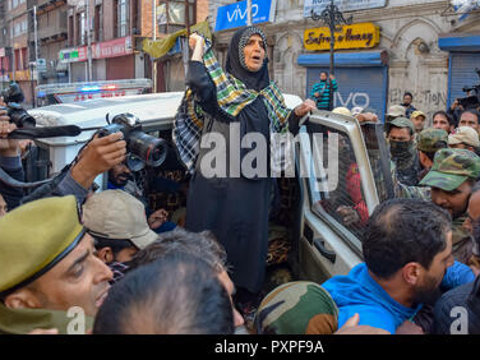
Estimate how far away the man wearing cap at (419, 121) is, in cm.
602.7
